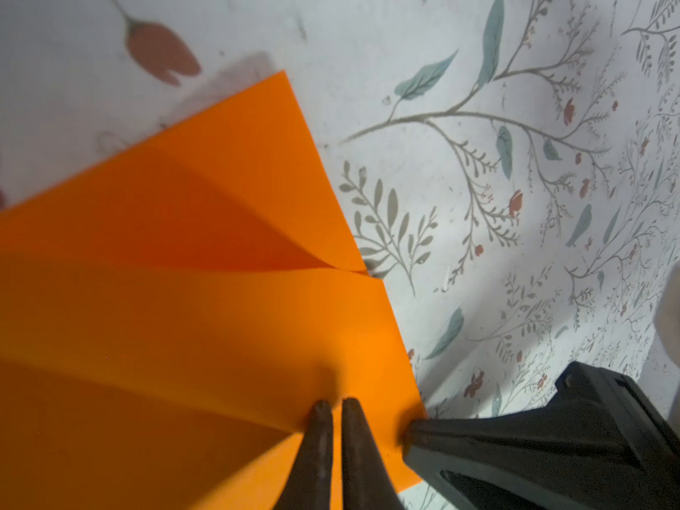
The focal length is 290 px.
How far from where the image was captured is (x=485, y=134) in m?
0.111

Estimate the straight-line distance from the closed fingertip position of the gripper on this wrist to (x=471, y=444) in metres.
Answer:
0.061

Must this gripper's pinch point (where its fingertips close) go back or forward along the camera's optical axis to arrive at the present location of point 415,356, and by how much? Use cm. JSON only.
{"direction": "forward", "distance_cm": 2.9}

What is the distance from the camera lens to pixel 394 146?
8.9 cm

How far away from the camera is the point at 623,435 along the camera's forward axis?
0.109m

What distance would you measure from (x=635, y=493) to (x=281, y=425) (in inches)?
4.65

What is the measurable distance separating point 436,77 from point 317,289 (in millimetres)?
73

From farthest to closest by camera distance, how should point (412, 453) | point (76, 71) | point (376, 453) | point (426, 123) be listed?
1. point (412, 453)
2. point (426, 123)
3. point (376, 453)
4. point (76, 71)

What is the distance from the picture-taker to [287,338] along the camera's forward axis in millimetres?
80

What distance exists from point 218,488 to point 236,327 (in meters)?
0.048

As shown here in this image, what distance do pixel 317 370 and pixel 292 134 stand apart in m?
0.065

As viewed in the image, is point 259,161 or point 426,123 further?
point 426,123

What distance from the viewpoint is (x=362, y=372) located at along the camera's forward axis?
103mm

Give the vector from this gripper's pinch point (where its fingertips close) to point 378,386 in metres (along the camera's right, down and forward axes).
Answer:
(0.015, -0.003, 0.016)

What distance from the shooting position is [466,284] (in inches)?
5.15

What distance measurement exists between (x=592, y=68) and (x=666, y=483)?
0.550 ft

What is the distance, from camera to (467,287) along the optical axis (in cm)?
13.2

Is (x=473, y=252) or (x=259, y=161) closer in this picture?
(x=259, y=161)

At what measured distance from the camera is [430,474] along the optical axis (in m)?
0.124

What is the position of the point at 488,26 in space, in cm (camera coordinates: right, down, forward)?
(5.1, -7.4, 9.8)

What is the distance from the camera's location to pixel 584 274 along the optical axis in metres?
0.215

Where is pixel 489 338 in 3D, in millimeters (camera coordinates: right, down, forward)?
(82, 43, 157)

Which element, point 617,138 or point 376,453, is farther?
point 617,138

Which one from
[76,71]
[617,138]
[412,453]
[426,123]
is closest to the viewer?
[76,71]

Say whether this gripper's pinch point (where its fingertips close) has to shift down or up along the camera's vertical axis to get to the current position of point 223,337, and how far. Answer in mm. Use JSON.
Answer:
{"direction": "up", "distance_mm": 31}

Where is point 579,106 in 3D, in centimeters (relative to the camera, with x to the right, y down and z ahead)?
(12.4, -7.2, 14.6)

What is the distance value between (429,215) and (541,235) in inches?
3.80
